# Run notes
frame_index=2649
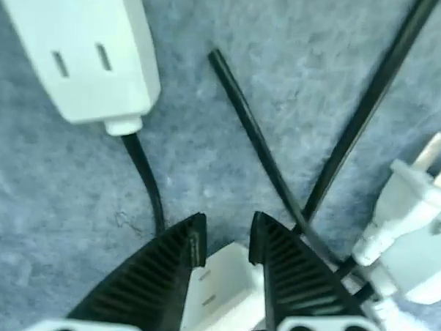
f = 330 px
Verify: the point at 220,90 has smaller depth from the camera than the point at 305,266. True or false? False.
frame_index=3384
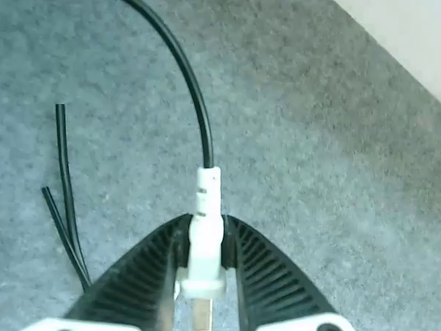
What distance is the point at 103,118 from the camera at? About 9.0 in.
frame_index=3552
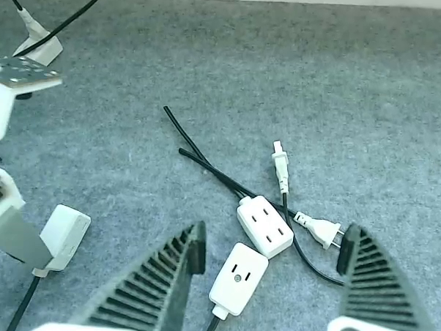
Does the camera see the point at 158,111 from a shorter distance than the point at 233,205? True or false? False.
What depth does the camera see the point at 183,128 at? About 13.1 in.
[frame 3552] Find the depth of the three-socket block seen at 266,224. About 10.6 in.
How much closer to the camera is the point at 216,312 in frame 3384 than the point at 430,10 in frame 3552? 7.3 in.
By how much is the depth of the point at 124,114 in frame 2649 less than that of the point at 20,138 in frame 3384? 4.1 in.
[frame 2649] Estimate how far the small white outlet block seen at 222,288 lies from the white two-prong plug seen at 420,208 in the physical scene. About 3.2 in.
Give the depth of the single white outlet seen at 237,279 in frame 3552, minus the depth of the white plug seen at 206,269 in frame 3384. 5.1 in.
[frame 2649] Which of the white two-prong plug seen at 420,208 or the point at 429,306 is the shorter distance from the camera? The white two-prong plug seen at 420,208.
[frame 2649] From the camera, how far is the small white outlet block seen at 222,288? About 5.3 in.
